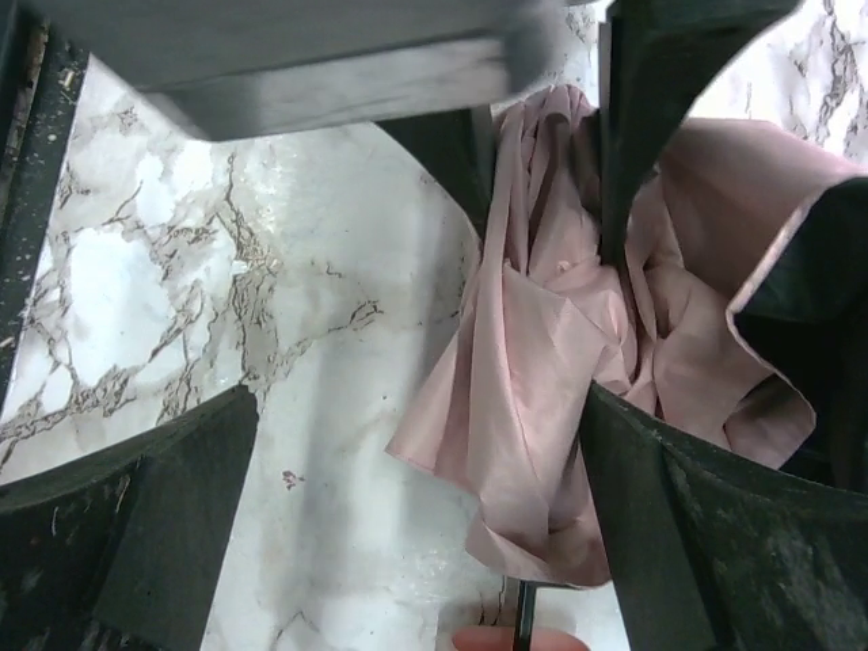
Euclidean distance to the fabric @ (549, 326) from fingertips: 4.3 centimetres.
